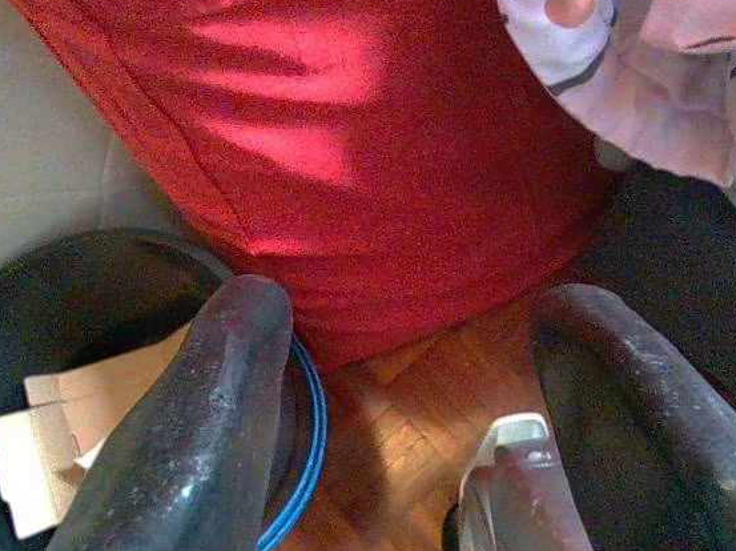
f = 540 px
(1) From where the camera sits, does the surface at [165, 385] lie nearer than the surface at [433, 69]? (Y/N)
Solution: Y
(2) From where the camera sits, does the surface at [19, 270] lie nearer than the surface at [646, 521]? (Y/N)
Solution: N
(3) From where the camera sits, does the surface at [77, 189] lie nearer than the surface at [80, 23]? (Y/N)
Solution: N
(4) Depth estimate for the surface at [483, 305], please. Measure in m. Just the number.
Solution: 0.579
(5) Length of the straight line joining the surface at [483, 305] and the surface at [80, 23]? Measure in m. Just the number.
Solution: 0.452
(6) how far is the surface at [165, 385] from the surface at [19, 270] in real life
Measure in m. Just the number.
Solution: 0.451
